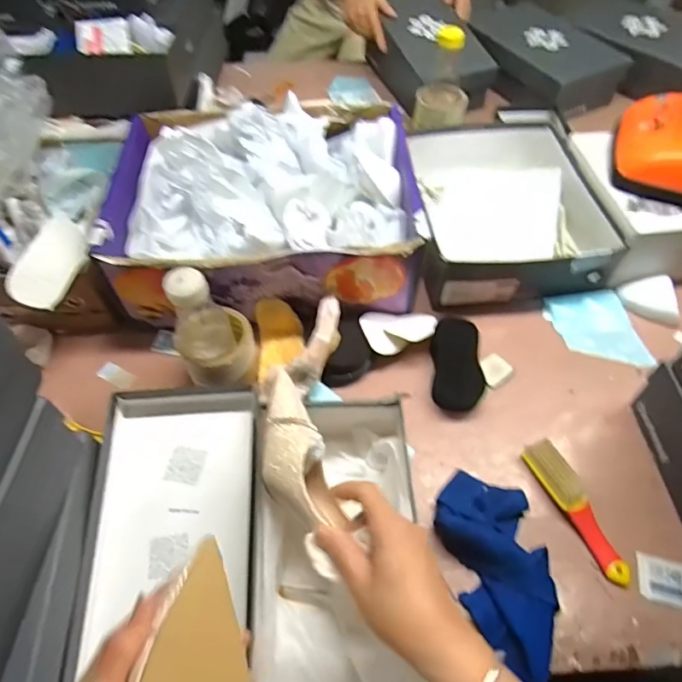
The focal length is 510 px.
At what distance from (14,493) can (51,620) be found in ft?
0.398

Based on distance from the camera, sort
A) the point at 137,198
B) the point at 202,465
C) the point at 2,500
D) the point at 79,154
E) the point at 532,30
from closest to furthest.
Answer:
the point at 2,500
the point at 202,465
the point at 137,198
the point at 79,154
the point at 532,30

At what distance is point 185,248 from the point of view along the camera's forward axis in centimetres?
71.6

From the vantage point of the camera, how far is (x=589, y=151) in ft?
2.431

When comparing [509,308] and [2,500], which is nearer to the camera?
[2,500]

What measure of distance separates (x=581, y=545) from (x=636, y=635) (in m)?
0.087

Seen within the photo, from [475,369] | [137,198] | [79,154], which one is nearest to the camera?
[475,369]

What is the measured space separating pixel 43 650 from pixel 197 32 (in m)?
1.066

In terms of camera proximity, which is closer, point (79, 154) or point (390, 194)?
point (390, 194)

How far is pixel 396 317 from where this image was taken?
2.309 feet

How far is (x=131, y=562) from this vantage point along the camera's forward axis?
1.673 feet

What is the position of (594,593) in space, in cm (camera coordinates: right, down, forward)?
(25.3, 25.2, 50.5)

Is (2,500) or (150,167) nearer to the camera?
(2,500)

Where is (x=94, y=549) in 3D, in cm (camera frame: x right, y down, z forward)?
(-24.4, 20.6, 50.0)

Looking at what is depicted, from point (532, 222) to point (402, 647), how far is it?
63.2 centimetres

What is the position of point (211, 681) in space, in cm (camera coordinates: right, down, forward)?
(-7.6, 20.1, 29.8)

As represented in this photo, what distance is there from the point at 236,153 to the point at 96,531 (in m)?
0.531

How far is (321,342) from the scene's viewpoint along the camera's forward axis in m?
0.608

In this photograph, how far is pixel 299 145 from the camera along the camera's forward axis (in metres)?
0.728

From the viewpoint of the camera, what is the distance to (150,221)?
677 mm

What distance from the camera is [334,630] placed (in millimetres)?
484

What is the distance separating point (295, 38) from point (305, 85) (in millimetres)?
128

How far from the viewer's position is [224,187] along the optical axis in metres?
0.675
